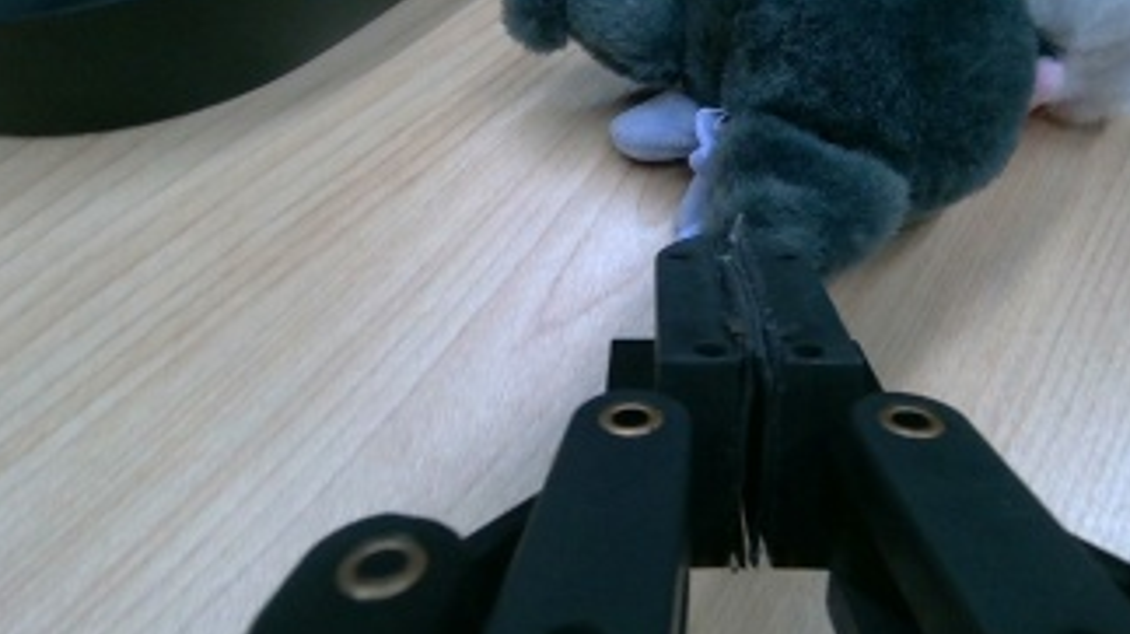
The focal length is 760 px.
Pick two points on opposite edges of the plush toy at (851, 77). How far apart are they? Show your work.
True span: about 8.0 cm
Edge pixels: (616, 140), (1032, 29)
Span in pixels = sqrt((1032 - 616)^2 + (140 - 29)^2) = 431 px
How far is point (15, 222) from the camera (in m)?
0.156
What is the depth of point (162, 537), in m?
0.121
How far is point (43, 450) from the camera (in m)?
0.128
